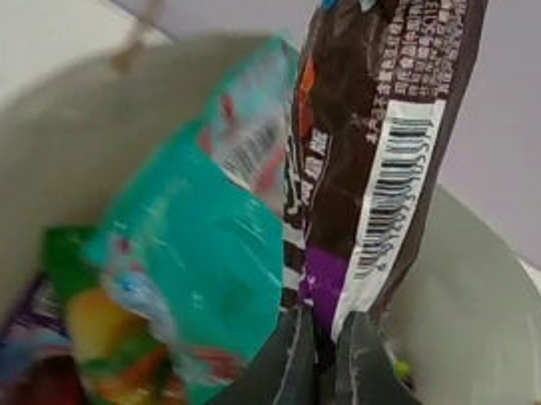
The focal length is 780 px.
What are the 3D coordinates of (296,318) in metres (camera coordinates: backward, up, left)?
(-0.134, -0.020, -0.005)

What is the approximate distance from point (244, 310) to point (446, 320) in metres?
0.13

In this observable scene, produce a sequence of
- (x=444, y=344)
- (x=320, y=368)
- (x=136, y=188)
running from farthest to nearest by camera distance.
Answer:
(x=444, y=344) → (x=136, y=188) → (x=320, y=368)

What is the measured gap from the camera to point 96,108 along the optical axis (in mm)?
299

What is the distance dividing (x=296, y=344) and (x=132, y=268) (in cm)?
12.3

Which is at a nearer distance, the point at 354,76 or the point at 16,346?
the point at 354,76

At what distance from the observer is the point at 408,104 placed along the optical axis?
0.12 metres

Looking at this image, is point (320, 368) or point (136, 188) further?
point (136, 188)

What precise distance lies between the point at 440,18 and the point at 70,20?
1.731 feet

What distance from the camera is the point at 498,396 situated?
311mm

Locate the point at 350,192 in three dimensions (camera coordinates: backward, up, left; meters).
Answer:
(-0.129, 0.002, -0.013)

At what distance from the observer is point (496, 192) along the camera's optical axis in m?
0.58

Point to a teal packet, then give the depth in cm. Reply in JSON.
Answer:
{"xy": [192, 252], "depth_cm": 24.9}

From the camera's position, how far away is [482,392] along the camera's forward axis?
1.054 ft

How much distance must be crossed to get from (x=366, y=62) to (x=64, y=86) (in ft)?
0.57

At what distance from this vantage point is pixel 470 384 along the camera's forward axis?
1.081ft

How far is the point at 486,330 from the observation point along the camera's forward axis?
1.053 ft

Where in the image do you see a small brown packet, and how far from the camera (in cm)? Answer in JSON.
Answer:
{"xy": [392, 52], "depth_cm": 12.3}

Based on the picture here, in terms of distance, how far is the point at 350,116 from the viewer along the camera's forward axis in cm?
12.8
